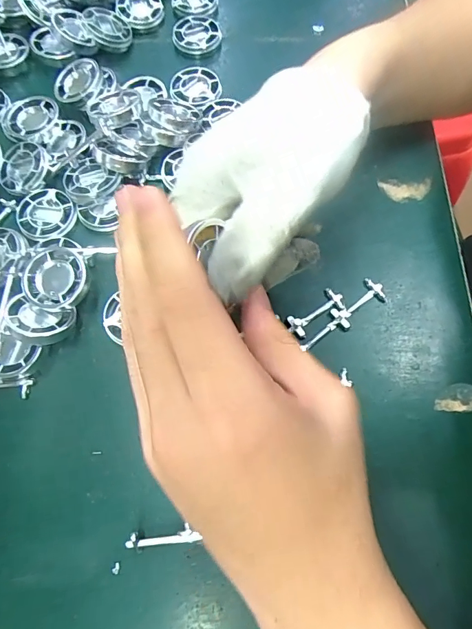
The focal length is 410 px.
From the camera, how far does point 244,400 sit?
4.67 inches

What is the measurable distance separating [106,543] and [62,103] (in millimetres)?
292

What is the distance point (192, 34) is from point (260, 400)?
342 millimetres

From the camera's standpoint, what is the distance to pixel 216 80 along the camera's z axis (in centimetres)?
32.2

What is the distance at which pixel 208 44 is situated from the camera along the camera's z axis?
339mm

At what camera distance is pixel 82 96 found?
30.5 cm

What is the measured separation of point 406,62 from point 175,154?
0.152 meters

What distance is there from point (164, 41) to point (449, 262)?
29.3 cm

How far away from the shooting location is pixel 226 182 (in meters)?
0.176

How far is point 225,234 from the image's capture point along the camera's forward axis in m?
0.161

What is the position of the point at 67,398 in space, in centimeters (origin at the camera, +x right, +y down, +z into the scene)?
(-9.9, 5.0, 24.4)

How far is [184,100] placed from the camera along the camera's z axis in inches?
12.31

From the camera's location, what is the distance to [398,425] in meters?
0.237

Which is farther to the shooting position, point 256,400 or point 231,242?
point 231,242

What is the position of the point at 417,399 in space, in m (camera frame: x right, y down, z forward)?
(0.106, 0.050, 0.242)

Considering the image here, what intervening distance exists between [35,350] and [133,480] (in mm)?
94

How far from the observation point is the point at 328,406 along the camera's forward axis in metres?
0.148

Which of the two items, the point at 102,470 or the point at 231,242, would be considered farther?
the point at 102,470

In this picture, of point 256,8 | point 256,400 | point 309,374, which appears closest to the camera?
point 256,400

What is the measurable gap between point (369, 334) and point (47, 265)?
20.2 centimetres

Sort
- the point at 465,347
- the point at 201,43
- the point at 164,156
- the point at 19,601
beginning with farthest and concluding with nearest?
the point at 201,43 > the point at 164,156 > the point at 465,347 > the point at 19,601

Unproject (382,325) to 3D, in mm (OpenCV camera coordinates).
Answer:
(92, 7, 259)

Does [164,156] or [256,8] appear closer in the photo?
[164,156]
